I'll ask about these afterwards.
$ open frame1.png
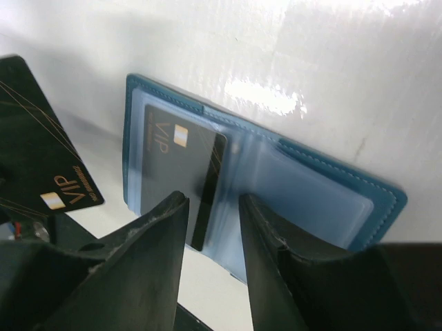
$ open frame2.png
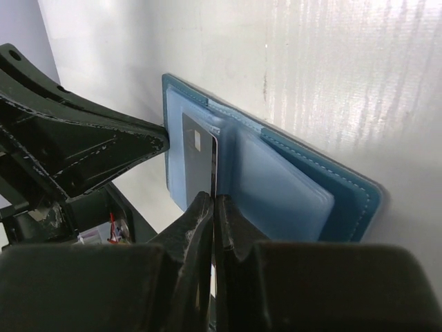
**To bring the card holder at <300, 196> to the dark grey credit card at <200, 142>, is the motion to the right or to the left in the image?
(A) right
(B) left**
B

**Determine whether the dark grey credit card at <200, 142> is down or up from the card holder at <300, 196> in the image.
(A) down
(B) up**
B

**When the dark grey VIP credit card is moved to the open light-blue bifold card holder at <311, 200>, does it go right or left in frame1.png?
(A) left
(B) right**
B

